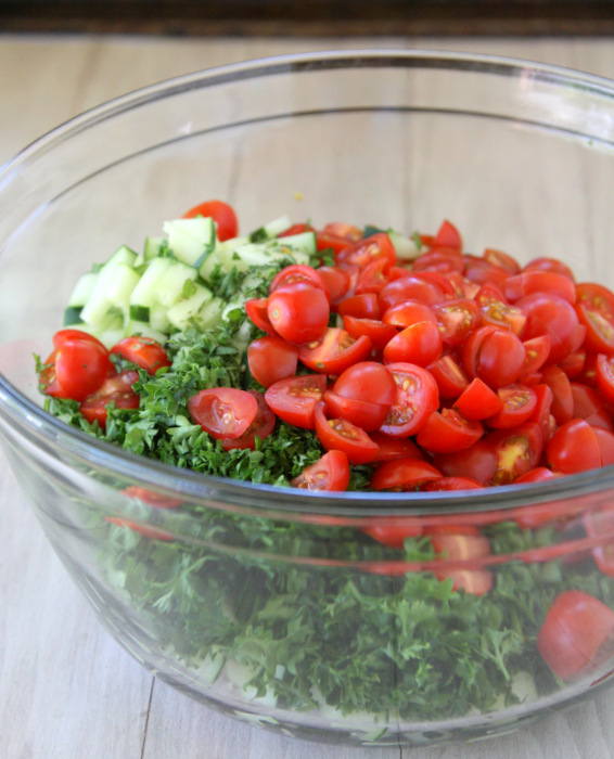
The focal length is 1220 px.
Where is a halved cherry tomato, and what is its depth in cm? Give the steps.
Location: (416, 290)
Edges: (379, 296), (451, 284)
Apparent span = √((451 − 379)² + (296 − 284)²) = 73 px
Real span ≈ 2.3 cm
Depth = focal length × real span ÷ apparent span = 1220 × 2.3 ÷ 73 = 38.4 cm
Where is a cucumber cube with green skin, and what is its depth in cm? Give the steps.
Location: (191, 239)
Edges: (168, 239), (215, 239)
Apparent span = 215 − 168 = 47 px
Real span ≈ 1.6 cm
Depth = focal length × real span ÷ apparent span = 1220 × 1.6 ÷ 47 = 41.5 cm
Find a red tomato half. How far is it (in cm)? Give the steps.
Location: (410, 399)
Edges: (401, 436), (419, 367)
Apparent span = √((419 − 401)² + (436 − 367)²) = 71 px
Real span ≈ 2.1 cm
Depth = focal length × real span ÷ apparent span = 1220 × 2.1 ÷ 71 = 36.1 cm
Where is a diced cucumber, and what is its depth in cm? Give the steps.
Location: (110, 292)
Edges: (89, 323), (135, 254)
Apparent span = √((135 − 89)² + (323 − 254)²) = 83 px
Real span ≈ 2.9 cm
Depth = focal length × real span ÷ apparent span = 1220 × 2.9 ÷ 83 = 42.6 cm
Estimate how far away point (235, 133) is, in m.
0.481
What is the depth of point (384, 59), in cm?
46.5
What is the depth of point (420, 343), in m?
0.360
